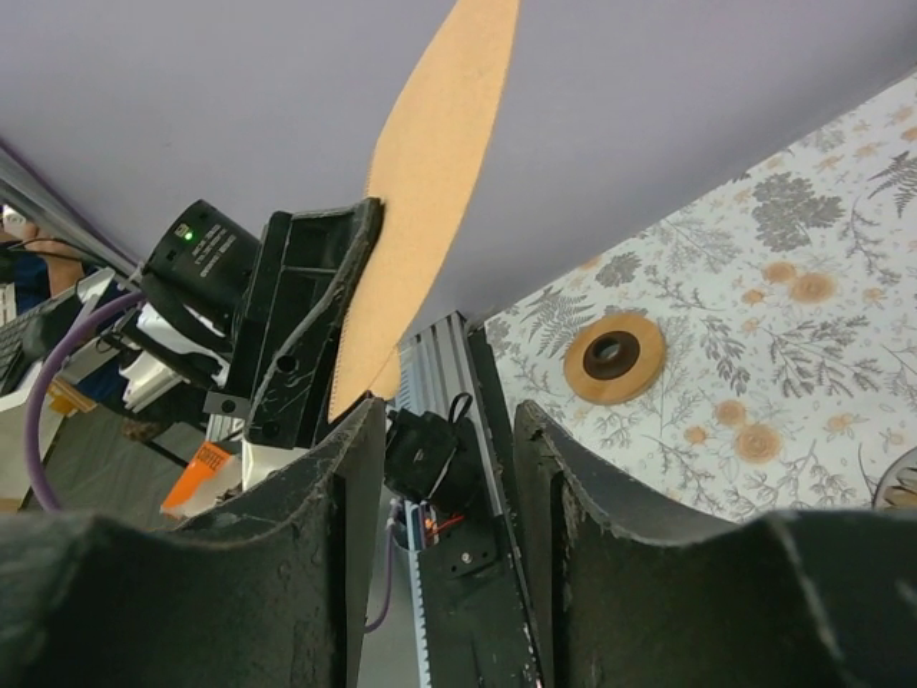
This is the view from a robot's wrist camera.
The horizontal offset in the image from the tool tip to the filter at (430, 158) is 4 mm to the left.
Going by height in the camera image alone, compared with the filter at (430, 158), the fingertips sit lower.
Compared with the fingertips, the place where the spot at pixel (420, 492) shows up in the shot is lower.
